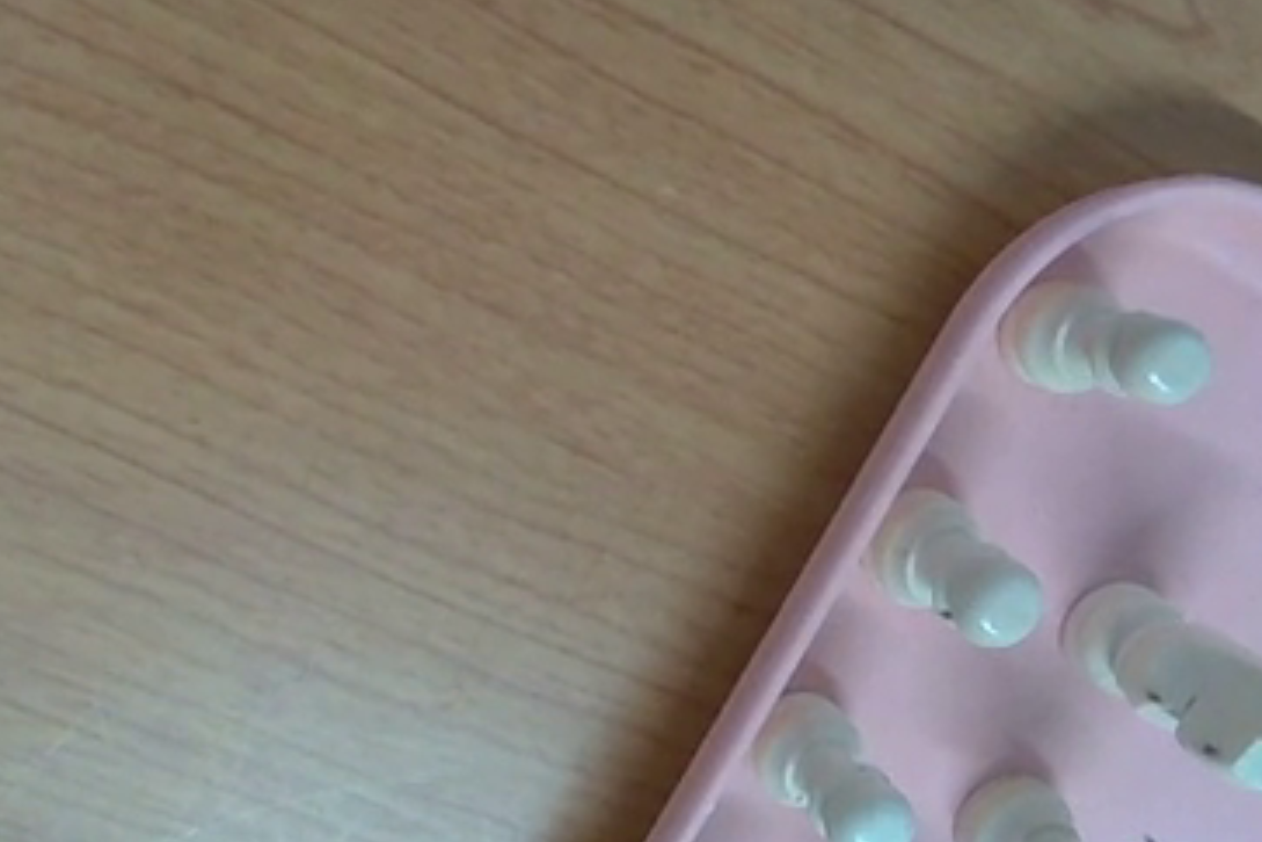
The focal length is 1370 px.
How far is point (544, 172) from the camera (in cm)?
17.4
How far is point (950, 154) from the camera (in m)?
0.183
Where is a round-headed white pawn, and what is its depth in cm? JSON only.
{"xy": [1065, 335], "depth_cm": 17.8}
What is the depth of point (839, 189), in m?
0.181
